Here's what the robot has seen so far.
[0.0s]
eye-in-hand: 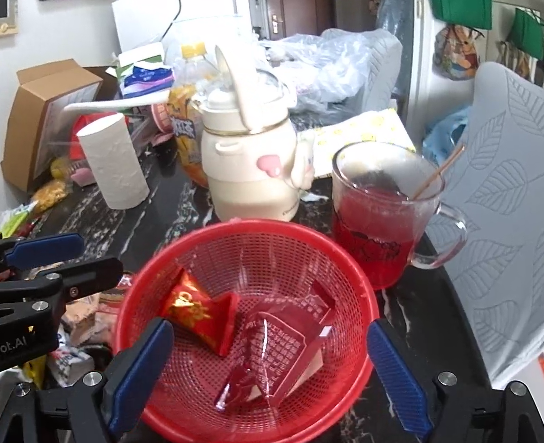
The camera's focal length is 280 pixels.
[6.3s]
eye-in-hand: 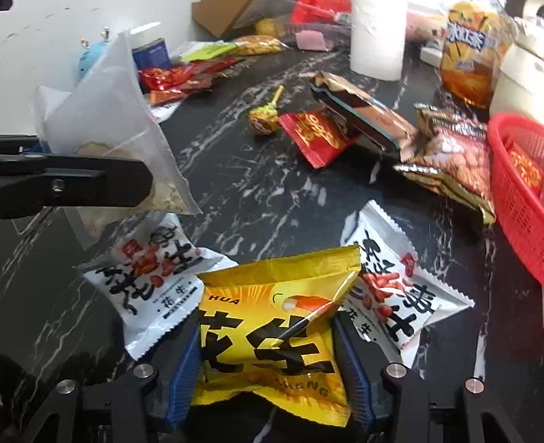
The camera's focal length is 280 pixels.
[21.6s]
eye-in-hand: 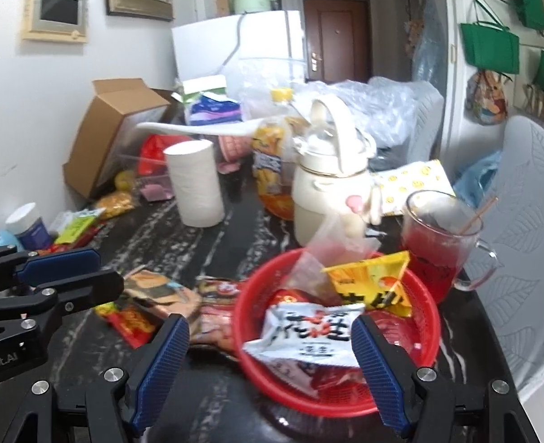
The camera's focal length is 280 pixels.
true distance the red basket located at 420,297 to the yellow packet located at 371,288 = 5.5 centimetres
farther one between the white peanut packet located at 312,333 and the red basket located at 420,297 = the red basket
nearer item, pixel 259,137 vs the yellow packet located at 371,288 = the yellow packet located at 371,288
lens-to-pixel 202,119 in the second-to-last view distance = 27.4 centimetres
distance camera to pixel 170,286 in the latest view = 28.3 centimetres
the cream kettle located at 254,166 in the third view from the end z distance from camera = 23.5 centimetres
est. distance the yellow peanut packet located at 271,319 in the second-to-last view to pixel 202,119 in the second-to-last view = 24.2 centimetres
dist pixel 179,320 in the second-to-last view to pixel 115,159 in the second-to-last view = 8.7 centimetres
